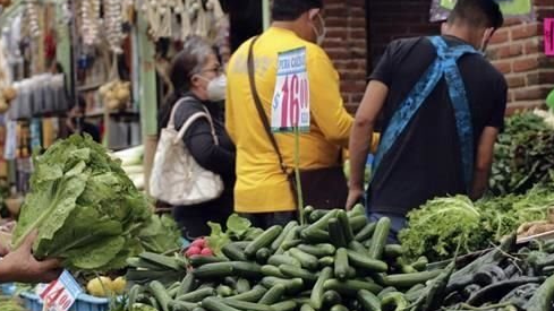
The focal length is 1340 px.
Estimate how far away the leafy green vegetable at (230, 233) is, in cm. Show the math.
Edge pixels: (208, 246), (249, 220)
Physical size: about 19.3 cm
Size in the image = sqrt((249 - 208)^2 + (246 - 220)^2) = 49 px
Depth = focal length * physical size / size in the image = 1340 * 19.3 / 49 = 527.8 cm
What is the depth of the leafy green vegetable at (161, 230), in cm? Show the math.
Edge pixels: (139, 239), (183, 239)
Physical size: about 17.3 cm
Size in the image = 183 - 139 = 44 px
Depth = focal length * physical size / size in the image = 1340 * 17.3 / 44 = 526.9 cm
